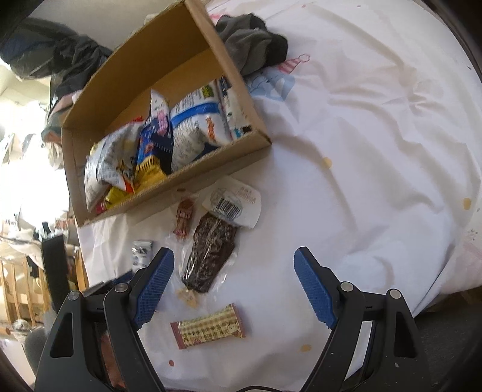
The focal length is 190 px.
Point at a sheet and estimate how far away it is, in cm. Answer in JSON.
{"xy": [377, 151], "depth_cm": 13.3}
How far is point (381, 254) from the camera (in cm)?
11.7
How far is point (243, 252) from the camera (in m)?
0.179
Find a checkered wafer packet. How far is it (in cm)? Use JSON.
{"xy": [211, 330], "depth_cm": 16.4}
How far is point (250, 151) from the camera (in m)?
0.184
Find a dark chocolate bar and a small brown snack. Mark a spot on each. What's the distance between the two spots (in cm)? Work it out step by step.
Dark chocolate bar: pixel (211, 250), depth ≈ 18.8 cm
Small brown snack: pixel (184, 219), depth ≈ 21.9 cm
Offset in the image plane ≈ 4.7 cm
Depth offset = 21.9 - 18.8 = 3.1 cm
Straight-line distance = sqrt(offset in the image plane^2 + depth offset^2) = sqrt(4.7^2 + 3.1^2) = 5.6 cm
